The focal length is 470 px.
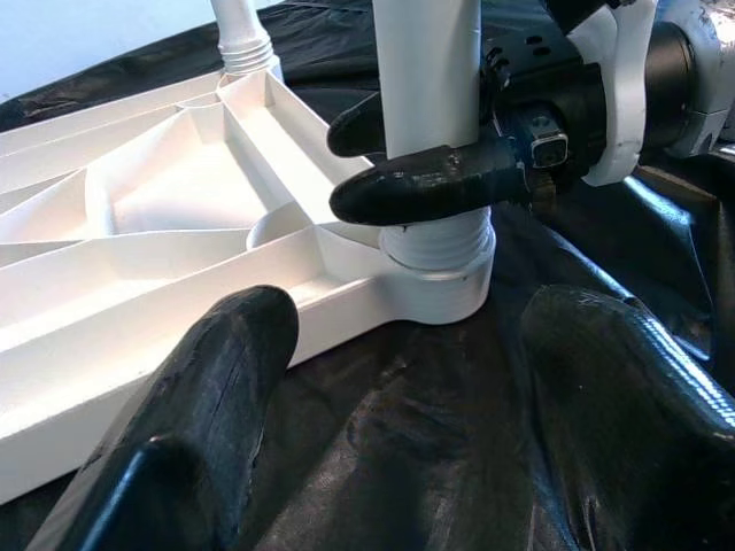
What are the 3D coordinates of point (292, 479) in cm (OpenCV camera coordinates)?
(-3.0, 7.8, 17.7)

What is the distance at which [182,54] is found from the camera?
544 millimetres

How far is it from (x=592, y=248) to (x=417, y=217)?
0.428 feet

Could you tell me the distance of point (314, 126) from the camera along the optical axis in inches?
12.24

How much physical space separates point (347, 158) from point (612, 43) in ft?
0.529

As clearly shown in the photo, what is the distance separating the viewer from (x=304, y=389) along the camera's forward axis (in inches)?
8.08

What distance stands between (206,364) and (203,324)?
0.042ft

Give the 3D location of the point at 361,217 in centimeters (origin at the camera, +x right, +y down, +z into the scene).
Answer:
(-0.4, -2.0, 16.7)

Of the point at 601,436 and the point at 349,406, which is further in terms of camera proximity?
the point at 349,406

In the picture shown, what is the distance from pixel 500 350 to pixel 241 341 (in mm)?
154

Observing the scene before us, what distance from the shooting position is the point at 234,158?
0.338 metres

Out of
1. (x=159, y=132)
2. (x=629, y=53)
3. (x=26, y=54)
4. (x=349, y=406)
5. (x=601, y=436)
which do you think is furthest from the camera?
(x=26, y=54)

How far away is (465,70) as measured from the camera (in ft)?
0.504

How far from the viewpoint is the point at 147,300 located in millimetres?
198

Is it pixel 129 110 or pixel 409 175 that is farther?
pixel 129 110

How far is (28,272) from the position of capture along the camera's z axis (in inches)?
8.87

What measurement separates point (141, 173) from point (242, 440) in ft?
1.005

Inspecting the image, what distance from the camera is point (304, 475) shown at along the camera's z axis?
17.7 centimetres

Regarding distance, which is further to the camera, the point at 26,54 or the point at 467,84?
the point at 26,54

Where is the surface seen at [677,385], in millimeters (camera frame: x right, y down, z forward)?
(40, 15, 61)

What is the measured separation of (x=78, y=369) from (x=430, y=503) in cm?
15.5

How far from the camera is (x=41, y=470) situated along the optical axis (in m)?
0.170

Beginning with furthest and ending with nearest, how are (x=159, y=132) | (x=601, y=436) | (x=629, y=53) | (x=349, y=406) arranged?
(x=159, y=132), (x=349, y=406), (x=629, y=53), (x=601, y=436)
